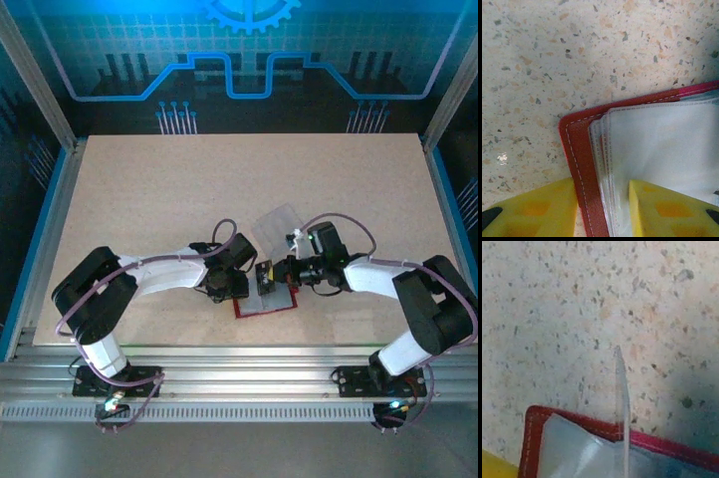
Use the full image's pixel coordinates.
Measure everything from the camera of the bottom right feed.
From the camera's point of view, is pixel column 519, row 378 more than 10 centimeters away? Yes
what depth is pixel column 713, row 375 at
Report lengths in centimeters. 12.4 centimeters
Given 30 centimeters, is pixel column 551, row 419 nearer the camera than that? Yes
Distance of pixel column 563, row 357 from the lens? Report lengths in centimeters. 18.0 centimeters
